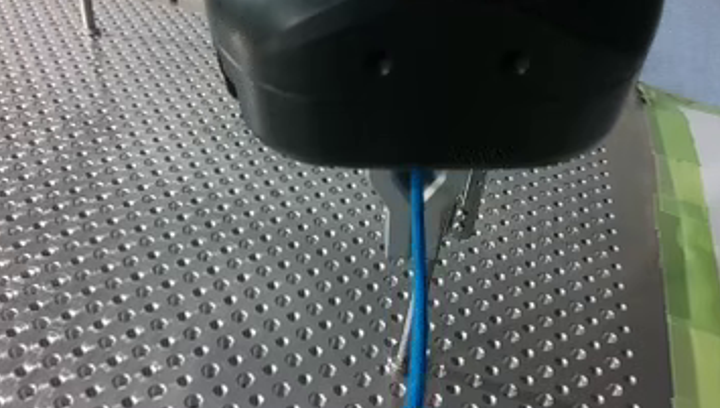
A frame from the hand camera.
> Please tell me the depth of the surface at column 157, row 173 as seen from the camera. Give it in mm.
465
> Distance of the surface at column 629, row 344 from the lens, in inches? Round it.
15
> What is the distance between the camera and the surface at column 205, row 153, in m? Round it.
0.49
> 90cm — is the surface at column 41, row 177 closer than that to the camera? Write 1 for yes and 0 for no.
1
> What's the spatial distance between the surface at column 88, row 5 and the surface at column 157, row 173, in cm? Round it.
25
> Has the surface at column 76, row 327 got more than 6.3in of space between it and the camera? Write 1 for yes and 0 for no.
1
